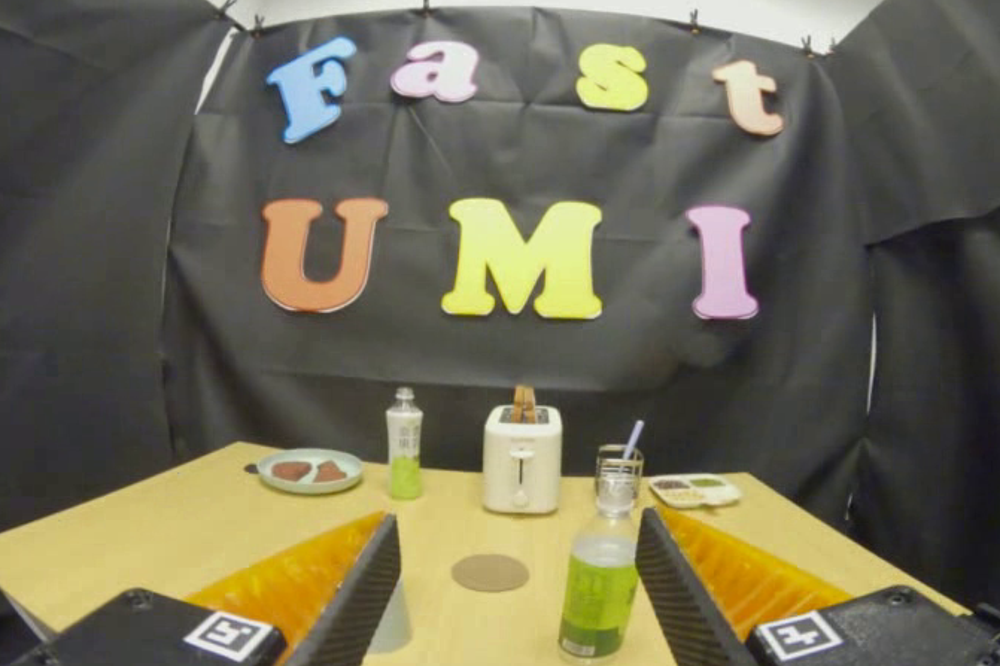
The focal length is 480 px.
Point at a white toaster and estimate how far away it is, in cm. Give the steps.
Location: (520, 441)
Opposite edges: (483, 457), (559, 457)
Span in the image = 559 - 483 = 76 px
Real span ≈ 12.0 cm
Distance from the camera = focal length * real span / span in the image = 480 * 12.0 / 76 = 75.8 cm
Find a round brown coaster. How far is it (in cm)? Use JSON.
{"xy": [488, 572], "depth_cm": 51.7}
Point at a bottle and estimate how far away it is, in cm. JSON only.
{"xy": [401, 416], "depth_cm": 76.7}
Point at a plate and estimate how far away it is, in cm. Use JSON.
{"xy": [309, 456], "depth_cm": 85.9}
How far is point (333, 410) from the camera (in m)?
1.003
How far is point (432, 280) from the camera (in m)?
1.047
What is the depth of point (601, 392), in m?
1.026
